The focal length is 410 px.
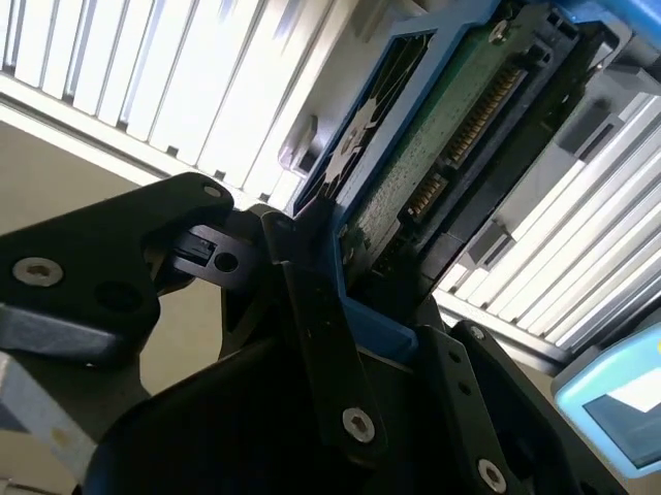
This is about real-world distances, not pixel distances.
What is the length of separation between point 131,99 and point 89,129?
0.156ft

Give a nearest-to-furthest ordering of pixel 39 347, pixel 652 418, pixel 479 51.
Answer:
pixel 39 347 < pixel 479 51 < pixel 652 418

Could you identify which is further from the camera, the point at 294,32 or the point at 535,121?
the point at 294,32

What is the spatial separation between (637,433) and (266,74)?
1.733ft

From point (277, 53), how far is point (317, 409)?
0.28 meters

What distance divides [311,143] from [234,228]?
0.738ft

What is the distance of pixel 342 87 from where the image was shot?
0.30 meters

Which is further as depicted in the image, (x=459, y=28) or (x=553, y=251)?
(x=553, y=251)

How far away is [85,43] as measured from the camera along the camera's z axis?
11.66 inches

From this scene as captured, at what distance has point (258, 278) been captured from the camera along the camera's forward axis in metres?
0.11

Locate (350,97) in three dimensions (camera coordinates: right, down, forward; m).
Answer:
(0.016, -0.110, 0.304)

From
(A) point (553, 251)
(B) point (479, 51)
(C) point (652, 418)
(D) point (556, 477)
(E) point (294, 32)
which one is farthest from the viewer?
(C) point (652, 418)

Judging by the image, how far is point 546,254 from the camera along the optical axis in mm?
372

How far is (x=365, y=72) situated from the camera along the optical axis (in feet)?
0.97

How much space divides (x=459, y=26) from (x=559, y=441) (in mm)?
110

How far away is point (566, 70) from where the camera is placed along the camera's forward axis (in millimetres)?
95

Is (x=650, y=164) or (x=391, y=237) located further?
(x=650, y=164)

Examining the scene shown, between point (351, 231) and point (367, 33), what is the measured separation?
21.2cm

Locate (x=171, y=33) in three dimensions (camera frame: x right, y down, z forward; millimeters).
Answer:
(-112, -152, 290)

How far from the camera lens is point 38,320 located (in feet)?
0.20

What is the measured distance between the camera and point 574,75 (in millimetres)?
94

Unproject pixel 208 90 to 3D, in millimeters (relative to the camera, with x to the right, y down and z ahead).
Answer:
(-92, -118, 310)

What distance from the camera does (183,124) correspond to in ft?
1.06
